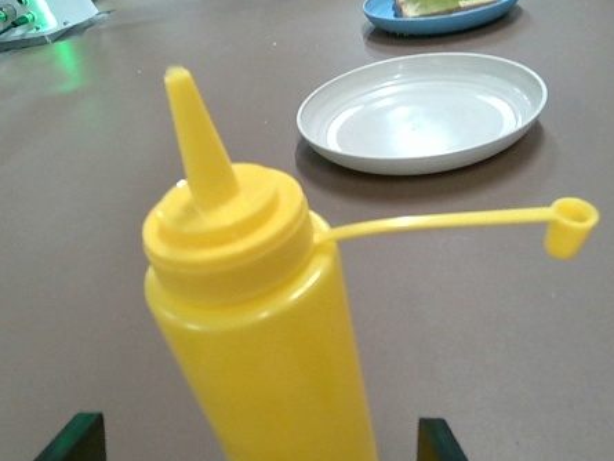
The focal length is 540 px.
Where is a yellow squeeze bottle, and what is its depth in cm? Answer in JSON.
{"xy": [244, 283], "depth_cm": 10.9}
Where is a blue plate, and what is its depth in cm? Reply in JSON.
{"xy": [378, 10], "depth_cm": 70.1}
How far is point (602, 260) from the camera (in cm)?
28.7
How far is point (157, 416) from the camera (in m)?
0.26
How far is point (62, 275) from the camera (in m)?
0.38
